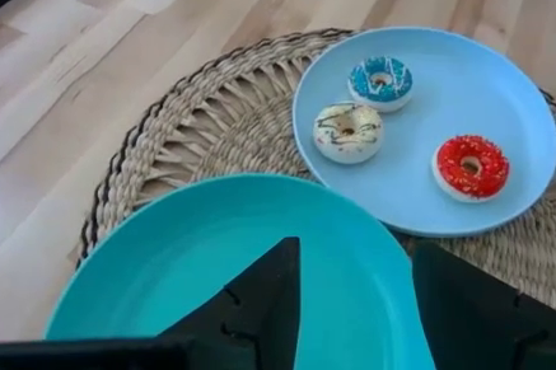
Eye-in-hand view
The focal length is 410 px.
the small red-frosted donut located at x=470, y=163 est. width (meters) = 0.049
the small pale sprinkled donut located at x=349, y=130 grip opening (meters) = 0.048
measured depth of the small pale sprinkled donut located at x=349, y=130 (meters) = 0.298
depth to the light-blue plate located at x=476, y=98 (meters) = 0.329
